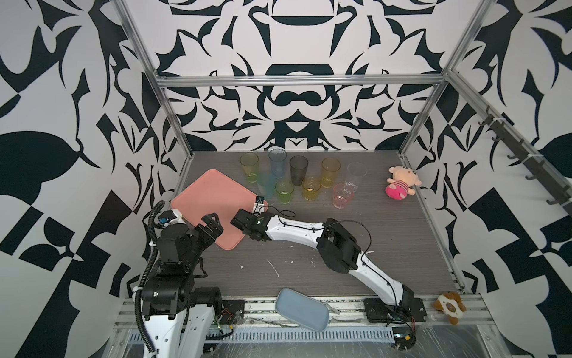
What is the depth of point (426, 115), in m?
1.09
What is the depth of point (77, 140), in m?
0.61
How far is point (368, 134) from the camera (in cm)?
120.9
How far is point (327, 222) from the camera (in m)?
0.60
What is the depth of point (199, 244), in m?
0.58
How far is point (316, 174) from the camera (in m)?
1.05
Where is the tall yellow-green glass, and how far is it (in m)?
(249, 160), 1.015 m
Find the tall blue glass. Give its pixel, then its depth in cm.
(277, 156), 106.6 cm
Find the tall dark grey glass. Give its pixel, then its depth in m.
(298, 164), 1.022 m
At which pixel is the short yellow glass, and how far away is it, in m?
(310, 185), 1.049 m
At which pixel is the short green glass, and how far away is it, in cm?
(284, 188), 106.0 cm
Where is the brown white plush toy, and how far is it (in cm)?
(449, 302), 75.3 cm
